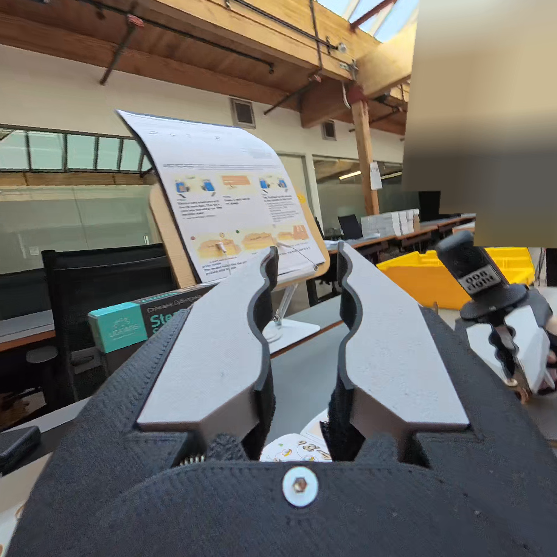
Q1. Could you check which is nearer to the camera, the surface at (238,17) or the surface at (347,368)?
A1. the surface at (347,368)

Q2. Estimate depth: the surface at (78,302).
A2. ~1.21 metres

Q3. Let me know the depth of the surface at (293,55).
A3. ~3.86 metres

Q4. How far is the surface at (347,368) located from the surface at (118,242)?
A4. ~4.44 metres

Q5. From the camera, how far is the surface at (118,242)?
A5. ~4.03 metres

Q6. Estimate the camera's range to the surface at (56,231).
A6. ~3.76 metres

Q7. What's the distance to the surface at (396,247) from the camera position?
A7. ~3.51 metres

